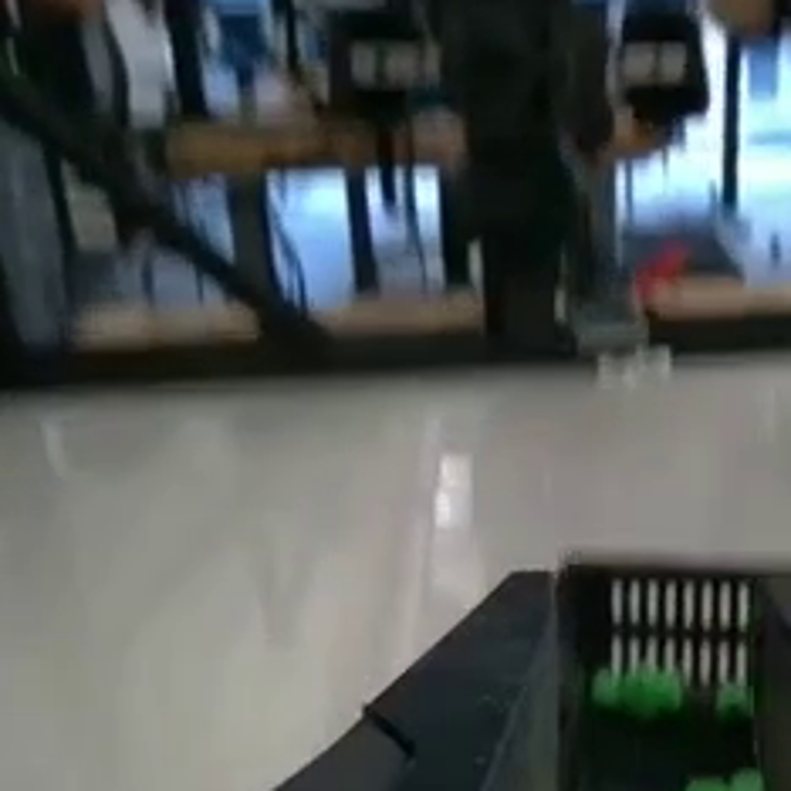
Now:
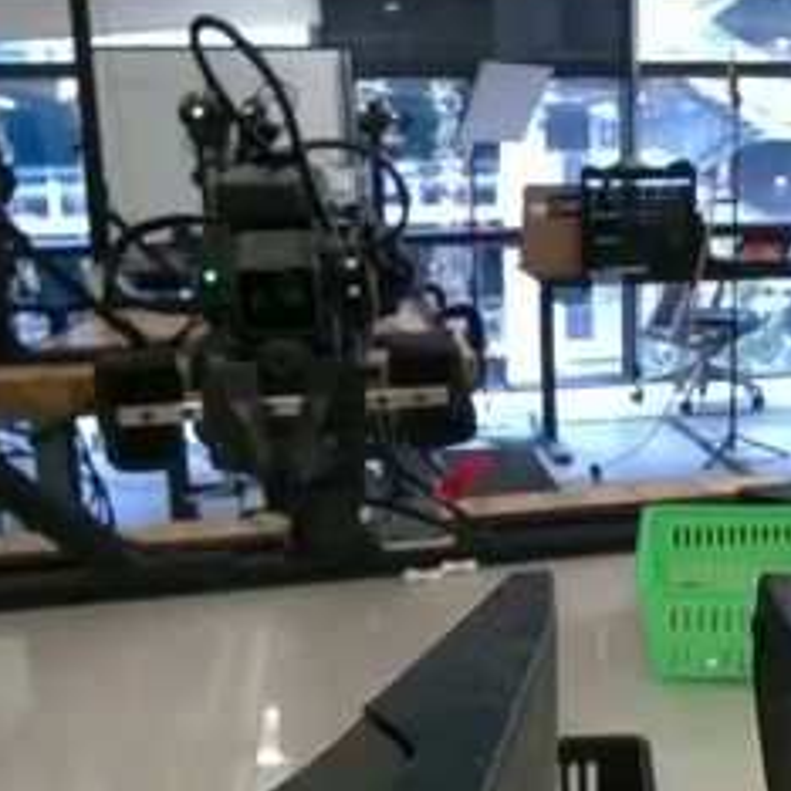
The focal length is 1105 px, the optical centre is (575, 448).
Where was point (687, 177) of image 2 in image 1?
out of view
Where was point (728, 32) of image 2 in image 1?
out of view
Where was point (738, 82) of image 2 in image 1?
out of view
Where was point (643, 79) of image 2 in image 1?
out of view
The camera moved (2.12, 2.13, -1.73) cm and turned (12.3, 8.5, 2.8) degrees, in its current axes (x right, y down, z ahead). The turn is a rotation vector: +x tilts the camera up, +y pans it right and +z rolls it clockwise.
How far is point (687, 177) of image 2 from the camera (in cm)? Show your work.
In image 1: out of view, so can't triangulate
Depth by eye ≈ 398.9 cm
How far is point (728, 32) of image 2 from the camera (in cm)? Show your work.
In image 1: out of view, so can't triangulate
Depth by eye ≈ 452.2 cm
